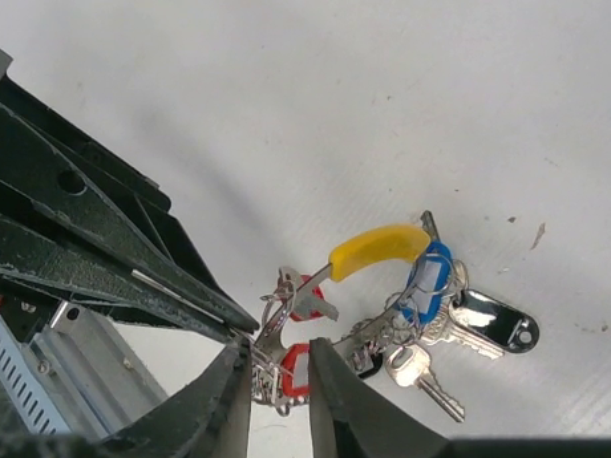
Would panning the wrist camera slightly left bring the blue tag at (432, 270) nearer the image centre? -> no
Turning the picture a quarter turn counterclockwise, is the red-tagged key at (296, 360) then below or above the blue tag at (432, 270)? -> below
